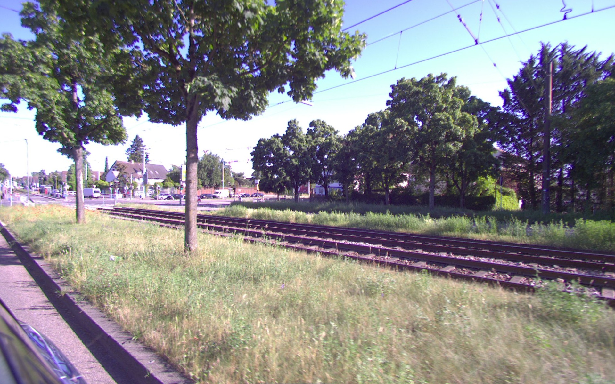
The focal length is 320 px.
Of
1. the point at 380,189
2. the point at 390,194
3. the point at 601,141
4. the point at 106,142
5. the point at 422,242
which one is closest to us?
the point at 422,242

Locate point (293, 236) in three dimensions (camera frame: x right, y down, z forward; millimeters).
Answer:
(-327, 1520, 10834)

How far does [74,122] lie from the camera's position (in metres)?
14.6

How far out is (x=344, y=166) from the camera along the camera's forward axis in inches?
1416

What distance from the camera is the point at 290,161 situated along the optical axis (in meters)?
42.3

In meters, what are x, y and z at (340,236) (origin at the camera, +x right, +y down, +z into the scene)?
(1.33, 1.57, 11.37)

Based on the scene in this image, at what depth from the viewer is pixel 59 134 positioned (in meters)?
15.4

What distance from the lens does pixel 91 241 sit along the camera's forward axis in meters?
8.78

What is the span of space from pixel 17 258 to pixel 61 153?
717 cm

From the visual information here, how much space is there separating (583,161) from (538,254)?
17046 mm

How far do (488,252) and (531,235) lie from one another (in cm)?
326

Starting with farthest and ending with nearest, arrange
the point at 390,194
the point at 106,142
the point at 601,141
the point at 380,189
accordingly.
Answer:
the point at 380,189 → the point at 390,194 → the point at 601,141 → the point at 106,142

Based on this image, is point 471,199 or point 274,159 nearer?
point 471,199

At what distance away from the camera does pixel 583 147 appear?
20.0 meters

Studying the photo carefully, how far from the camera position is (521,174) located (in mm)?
35176

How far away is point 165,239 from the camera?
9.61m

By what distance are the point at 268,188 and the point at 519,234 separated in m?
49.3

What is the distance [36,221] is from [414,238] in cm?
1497

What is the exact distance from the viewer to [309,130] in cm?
5130

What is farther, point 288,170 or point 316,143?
point 316,143

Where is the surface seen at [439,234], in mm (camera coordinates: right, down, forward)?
(4859, 1509, 11340)

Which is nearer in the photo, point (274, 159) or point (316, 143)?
point (274, 159)

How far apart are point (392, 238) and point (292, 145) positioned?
32861 mm
